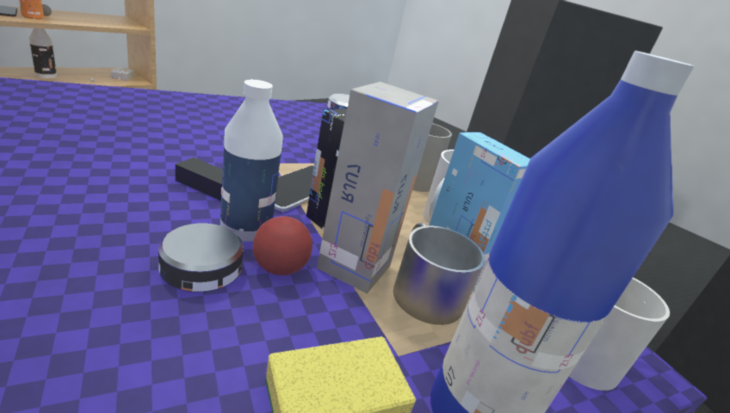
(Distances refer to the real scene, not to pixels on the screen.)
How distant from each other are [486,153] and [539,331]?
247mm

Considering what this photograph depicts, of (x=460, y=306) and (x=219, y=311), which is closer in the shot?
(x=219, y=311)

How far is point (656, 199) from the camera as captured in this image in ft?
0.77

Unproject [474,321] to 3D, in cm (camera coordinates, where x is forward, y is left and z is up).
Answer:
(31.5, -8.2, -8.6)

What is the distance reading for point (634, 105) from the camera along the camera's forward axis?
0.23 metres

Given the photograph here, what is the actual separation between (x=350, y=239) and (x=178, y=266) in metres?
0.18

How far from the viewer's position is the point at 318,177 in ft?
1.85

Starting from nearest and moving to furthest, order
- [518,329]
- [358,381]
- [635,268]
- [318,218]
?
1. [635,268]
2. [518,329]
3. [358,381]
4. [318,218]

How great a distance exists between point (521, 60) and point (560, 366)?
172.2 cm

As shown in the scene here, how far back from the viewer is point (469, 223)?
50.9 centimetres

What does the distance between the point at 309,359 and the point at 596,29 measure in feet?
6.29

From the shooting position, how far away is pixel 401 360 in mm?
413

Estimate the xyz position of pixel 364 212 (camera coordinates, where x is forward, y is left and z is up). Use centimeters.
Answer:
(44.6, 0.0, -0.6)

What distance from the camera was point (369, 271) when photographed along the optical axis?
472 millimetres

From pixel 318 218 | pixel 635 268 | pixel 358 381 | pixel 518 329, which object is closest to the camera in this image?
pixel 635 268

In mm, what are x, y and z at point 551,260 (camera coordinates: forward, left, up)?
(257, -114, -33)

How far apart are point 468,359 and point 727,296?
161.3cm

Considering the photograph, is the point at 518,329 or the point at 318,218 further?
the point at 318,218

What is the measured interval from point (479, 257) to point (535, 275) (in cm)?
20.9

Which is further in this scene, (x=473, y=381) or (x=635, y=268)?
(x=473, y=381)

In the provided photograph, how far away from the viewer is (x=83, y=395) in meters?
0.32

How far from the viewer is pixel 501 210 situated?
1.538ft

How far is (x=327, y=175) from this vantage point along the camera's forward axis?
0.55 m
